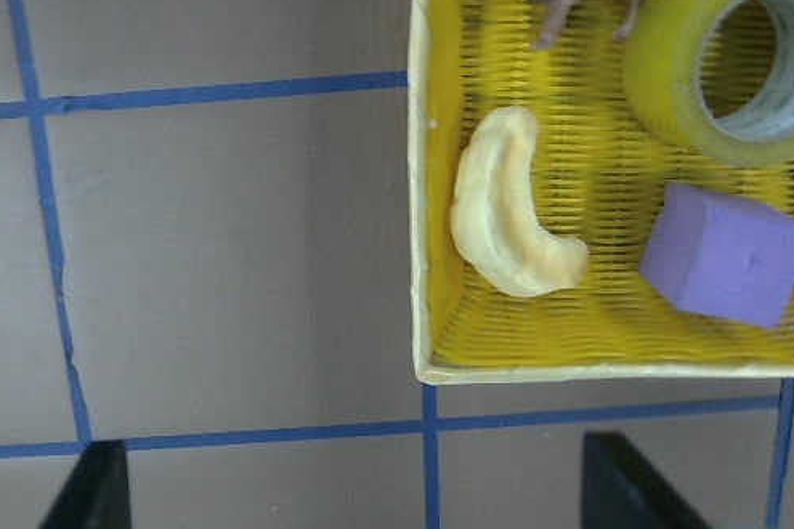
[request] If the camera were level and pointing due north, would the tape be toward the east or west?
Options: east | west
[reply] east
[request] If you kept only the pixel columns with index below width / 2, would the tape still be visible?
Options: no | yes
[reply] no
